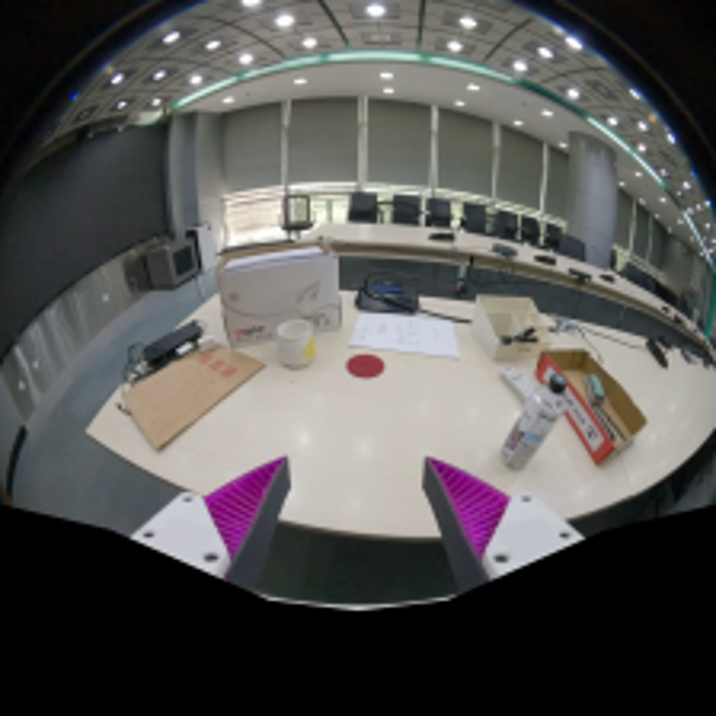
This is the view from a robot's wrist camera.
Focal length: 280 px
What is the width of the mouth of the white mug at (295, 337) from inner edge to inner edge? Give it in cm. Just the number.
7.6
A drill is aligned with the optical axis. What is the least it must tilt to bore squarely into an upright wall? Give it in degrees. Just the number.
36
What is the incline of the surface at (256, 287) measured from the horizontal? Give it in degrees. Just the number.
88
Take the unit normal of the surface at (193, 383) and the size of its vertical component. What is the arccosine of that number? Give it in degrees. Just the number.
1
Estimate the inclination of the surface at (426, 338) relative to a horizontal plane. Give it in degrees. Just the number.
1
